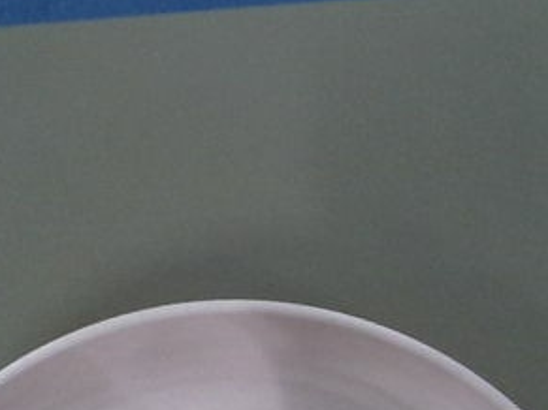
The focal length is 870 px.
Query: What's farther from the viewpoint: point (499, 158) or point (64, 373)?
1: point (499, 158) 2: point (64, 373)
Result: 1
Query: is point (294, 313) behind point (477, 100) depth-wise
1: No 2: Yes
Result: 1
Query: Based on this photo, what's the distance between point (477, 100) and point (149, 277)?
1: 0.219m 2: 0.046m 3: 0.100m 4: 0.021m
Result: 3
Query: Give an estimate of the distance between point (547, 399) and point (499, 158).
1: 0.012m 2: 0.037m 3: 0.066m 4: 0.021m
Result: 3
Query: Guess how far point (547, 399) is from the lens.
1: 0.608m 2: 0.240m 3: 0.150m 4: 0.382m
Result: 2
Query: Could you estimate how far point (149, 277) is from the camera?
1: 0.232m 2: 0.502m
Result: 1
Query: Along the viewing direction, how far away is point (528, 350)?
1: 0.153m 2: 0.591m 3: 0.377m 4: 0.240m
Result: 4
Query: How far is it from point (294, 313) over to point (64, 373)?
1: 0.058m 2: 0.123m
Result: 1
